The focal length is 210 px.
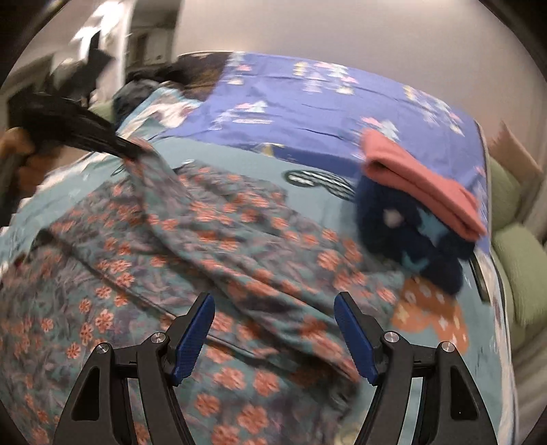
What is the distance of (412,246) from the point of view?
221 mm

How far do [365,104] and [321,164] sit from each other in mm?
481

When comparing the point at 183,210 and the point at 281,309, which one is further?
the point at 183,210

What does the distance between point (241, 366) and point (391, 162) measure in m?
0.225

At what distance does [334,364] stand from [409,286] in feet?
0.495

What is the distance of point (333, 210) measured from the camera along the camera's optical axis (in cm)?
30.4

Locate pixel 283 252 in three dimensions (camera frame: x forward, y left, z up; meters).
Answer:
(0.206, -0.008, -0.011)

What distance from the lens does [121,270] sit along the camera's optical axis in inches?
6.23

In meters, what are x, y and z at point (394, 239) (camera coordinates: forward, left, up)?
(0.227, -0.145, 0.003)

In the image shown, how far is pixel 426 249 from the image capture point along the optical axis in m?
0.214

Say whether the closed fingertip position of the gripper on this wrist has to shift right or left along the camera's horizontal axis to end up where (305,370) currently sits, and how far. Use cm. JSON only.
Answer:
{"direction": "right", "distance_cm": 2.0}

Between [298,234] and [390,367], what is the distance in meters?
0.185

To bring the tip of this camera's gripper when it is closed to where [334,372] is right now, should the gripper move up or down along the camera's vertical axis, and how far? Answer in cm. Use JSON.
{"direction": "down", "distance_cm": 5.9}

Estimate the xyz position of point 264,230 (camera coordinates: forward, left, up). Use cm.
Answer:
(24.0, 1.2, 1.2)

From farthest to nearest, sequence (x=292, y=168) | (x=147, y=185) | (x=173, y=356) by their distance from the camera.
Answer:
1. (x=292, y=168)
2. (x=147, y=185)
3. (x=173, y=356)

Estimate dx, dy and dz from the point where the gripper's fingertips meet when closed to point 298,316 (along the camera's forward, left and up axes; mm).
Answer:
(14, -15, -16)

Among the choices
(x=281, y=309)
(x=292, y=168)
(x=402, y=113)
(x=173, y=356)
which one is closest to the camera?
(x=173, y=356)

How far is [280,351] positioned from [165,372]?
0.318ft

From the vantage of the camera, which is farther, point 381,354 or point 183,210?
point 183,210

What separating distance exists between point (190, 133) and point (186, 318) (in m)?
0.843

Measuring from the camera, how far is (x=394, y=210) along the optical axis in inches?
8.44

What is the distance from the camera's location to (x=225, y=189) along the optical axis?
280 millimetres

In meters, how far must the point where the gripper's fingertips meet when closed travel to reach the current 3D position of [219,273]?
0.057

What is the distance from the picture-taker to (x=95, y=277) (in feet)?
0.494

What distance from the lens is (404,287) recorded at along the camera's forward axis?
0.686ft

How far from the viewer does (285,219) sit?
0.249 meters

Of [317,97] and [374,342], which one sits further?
[317,97]
